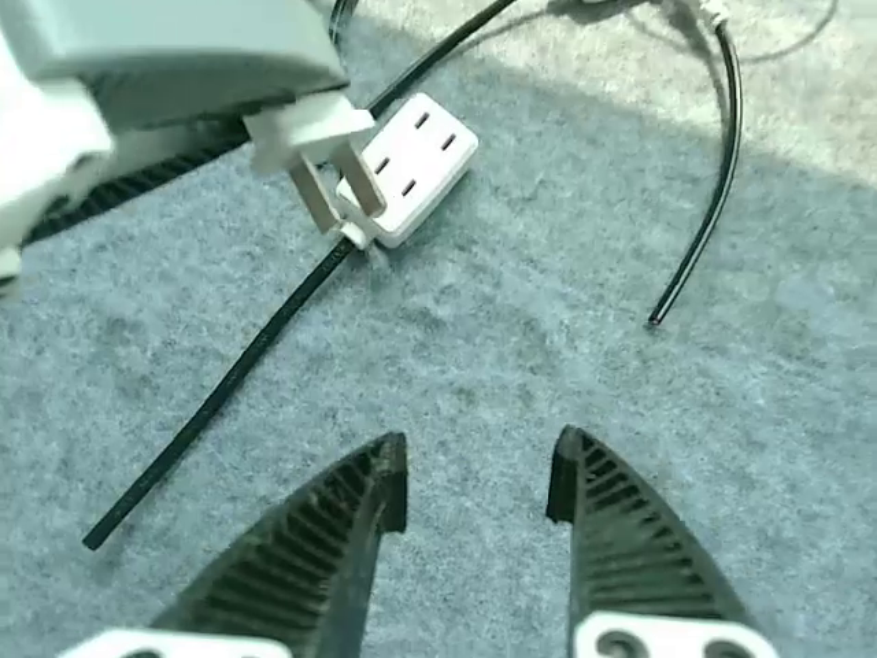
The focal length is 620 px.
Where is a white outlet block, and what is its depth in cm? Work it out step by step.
Location: (413, 156)
Endpoints: (372, 140), (440, 199)
Apparent size = √((440 − 372)² + (199 − 140)²) = 90 px
Real size ≈ 3.0 cm
Depth = focal length × real size ÷ apparent size = 620 × 3.0 ÷ 90 = 20.7 cm
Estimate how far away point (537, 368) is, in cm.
20.8
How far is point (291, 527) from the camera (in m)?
0.094
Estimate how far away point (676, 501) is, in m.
0.196
